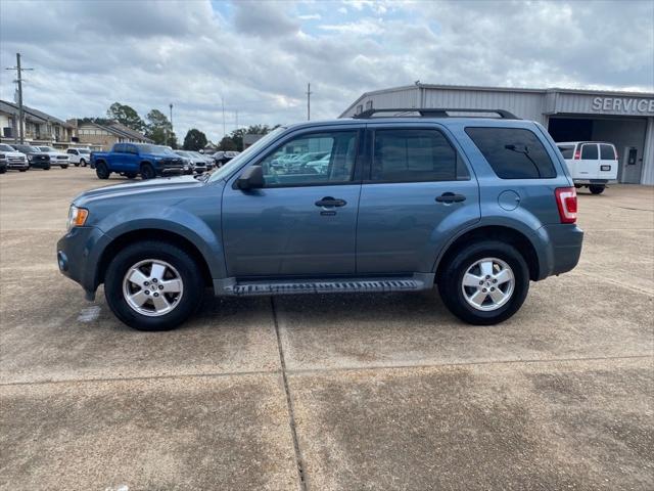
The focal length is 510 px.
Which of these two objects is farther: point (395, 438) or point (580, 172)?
point (580, 172)

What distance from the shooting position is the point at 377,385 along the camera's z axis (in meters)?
3.51

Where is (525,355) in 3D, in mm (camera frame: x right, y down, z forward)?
(1587, 877, 4055)

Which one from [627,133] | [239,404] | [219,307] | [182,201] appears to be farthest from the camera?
[627,133]

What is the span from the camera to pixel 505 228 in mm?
4609

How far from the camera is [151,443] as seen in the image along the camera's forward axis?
9.28ft

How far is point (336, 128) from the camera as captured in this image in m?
4.53

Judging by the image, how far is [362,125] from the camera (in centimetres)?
454

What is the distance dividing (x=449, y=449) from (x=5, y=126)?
77312 mm

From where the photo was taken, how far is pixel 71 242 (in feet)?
14.3

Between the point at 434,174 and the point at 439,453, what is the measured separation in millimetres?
2522

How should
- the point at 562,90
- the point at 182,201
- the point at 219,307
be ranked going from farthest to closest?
the point at 562,90 > the point at 219,307 > the point at 182,201

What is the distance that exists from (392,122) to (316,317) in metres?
1.95

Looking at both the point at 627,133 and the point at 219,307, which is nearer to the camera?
the point at 219,307

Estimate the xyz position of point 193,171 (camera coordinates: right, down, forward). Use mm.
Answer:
(-8041, -4467, 30625)

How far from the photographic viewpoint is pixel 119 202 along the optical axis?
430 centimetres

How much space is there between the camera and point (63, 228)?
995cm

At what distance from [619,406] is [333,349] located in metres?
2.03

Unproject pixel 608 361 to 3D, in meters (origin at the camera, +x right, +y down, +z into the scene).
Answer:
(2.19, 0.90, 3.96)

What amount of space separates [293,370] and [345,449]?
1.01 m

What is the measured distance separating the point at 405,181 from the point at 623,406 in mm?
2347

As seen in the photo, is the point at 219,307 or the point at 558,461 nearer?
the point at 558,461

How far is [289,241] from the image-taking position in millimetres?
4344
